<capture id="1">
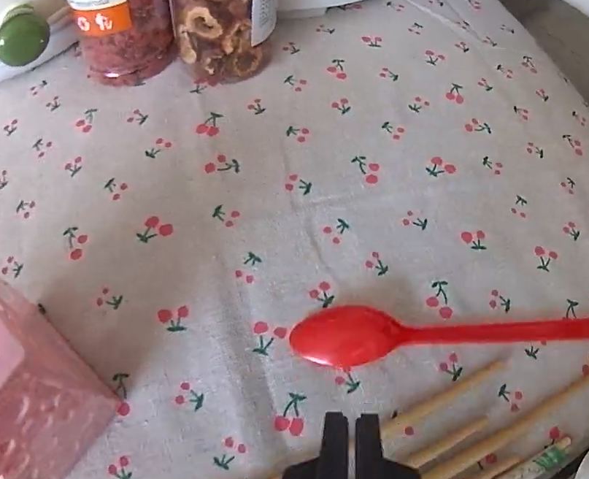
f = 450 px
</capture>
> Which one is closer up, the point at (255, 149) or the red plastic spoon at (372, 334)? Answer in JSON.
{"answer": "red plastic spoon at (372, 334)"}
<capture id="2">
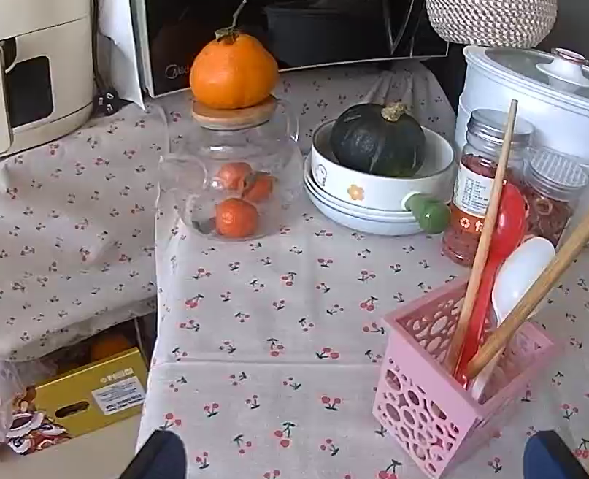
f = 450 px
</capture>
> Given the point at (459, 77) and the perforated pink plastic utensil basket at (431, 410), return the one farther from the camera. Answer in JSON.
{"answer": "point at (459, 77)"}
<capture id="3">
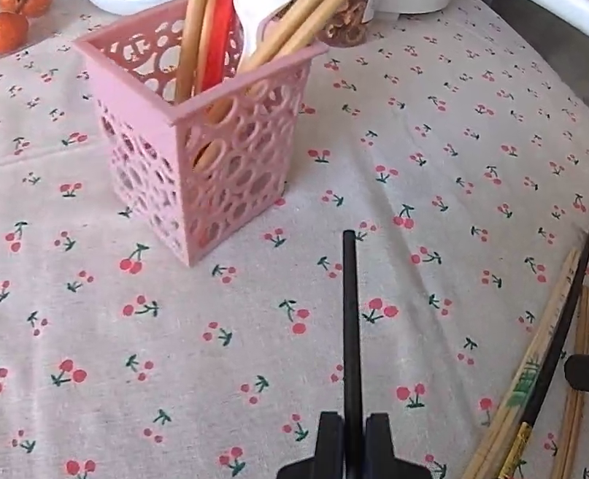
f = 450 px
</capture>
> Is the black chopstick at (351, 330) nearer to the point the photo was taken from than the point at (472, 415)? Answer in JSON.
{"answer": true}
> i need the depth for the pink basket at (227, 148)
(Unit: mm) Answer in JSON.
{"answer_mm": 175}
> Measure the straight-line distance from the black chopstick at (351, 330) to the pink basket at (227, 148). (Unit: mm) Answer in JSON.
{"answer_mm": 87}
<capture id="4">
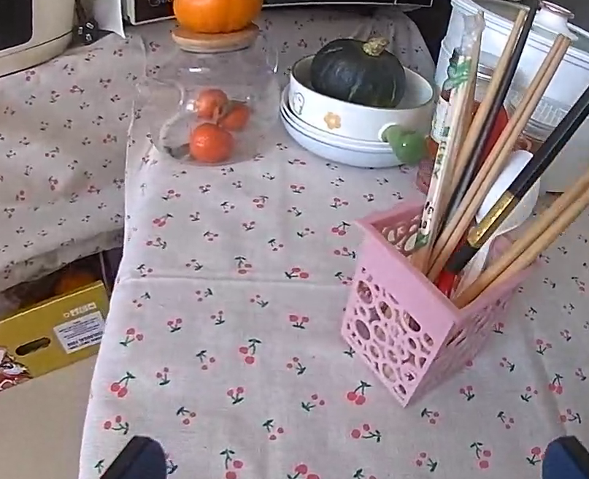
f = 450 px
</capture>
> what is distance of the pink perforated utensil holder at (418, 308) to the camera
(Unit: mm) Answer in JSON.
{"answer_mm": 214}
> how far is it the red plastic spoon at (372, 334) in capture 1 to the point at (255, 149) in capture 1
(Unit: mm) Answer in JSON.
{"answer_mm": 111}
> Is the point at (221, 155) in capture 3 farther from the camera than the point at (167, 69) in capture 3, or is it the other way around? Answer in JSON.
{"answer": "point at (167, 69) in capture 3"}
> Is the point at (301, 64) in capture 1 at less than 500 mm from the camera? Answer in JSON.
{"answer": true}
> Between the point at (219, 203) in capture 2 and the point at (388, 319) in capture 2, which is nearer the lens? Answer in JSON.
{"answer": "point at (388, 319) in capture 2"}
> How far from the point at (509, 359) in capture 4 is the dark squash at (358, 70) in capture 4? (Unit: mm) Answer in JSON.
{"answer_mm": 294}
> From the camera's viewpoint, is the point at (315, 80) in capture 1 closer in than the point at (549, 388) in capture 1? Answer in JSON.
{"answer": false}
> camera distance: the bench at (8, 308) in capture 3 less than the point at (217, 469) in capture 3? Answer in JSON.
{"answer": false}
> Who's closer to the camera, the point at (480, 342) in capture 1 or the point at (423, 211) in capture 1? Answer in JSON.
{"answer": "point at (480, 342) in capture 1"}
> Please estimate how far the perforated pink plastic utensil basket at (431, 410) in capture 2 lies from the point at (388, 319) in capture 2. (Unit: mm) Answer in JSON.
{"answer_mm": 56}
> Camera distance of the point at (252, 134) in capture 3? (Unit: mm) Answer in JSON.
{"answer_mm": 184}
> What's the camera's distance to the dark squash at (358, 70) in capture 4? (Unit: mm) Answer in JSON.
{"answer_mm": 412}
